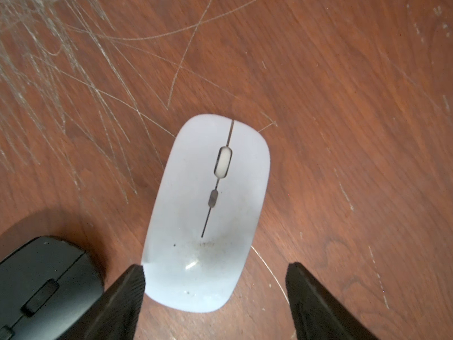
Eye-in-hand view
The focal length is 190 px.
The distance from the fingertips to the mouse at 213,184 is 0.043 m.
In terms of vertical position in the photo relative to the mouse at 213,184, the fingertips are further down.
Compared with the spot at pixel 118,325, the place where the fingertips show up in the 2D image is higher.
